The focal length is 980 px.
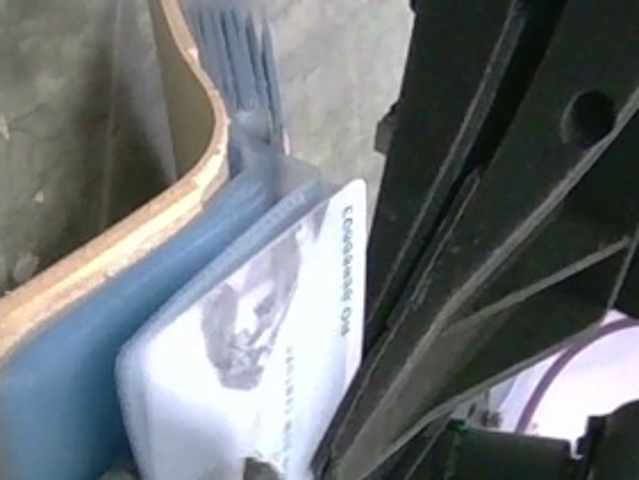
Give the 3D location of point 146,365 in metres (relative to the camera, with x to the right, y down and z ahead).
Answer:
(-0.023, 0.017, 0.129)

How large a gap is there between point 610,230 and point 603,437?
0.285m

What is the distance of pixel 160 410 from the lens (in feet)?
0.438

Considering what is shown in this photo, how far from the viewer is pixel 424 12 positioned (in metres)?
0.183

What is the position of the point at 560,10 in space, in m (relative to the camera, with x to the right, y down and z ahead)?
(0.042, -0.040, 0.182)

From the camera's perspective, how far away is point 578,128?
17.4cm

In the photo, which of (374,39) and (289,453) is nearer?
(289,453)

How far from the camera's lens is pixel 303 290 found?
0.157m

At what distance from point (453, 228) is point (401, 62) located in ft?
0.845

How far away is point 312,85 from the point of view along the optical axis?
1.113 ft

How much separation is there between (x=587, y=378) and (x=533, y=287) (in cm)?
59.2

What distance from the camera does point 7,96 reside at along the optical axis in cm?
19.4

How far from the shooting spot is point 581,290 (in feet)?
0.708

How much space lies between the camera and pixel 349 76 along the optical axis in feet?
1.213

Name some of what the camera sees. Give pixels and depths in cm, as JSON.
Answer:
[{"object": "white credit card", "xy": [242, 333], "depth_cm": 14.6}]

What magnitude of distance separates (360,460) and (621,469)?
285 mm
